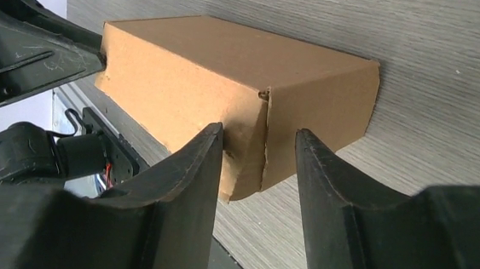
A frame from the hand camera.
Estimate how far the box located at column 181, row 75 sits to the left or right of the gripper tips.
left: 4.0 cm
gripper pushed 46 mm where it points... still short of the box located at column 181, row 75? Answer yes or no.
no
